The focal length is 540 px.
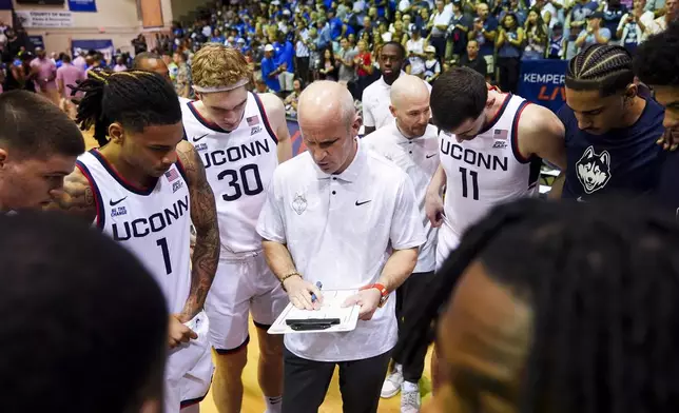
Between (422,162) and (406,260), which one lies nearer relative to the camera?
(406,260)

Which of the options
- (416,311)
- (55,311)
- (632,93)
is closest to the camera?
(55,311)

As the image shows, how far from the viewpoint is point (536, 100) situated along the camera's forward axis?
845 cm

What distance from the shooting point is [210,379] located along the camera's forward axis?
244 cm

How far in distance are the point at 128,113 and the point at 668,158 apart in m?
2.02

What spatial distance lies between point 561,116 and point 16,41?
19.4 meters

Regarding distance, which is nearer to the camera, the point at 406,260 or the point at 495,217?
the point at 495,217

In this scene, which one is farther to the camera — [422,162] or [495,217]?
[422,162]

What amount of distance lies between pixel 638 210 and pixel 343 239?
1.61 m

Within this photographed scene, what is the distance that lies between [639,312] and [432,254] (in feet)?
9.31

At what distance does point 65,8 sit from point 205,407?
80.1ft

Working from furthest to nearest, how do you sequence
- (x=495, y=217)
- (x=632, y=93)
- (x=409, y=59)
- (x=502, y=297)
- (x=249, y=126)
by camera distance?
(x=409, y=59) → (x=249, y=126) → (x=632, y=93) → (x=495, y=217) → (x=502, y=297)

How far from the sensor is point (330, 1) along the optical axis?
52.9ft

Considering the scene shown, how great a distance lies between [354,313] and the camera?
2018 mm

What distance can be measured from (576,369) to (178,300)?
1897mm

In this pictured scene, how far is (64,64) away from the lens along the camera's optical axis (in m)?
14.7

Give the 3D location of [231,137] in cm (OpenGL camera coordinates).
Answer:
(-58, 37, -290)

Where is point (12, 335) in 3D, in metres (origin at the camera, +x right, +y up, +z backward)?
(-0.33, -0.13, -0.54)

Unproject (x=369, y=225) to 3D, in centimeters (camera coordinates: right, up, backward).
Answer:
(12, -8, -224)

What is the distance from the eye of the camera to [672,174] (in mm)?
2006

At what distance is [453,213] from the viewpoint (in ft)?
10.0

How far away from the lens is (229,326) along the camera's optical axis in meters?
2.96

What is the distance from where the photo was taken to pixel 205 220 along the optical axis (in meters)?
2.39
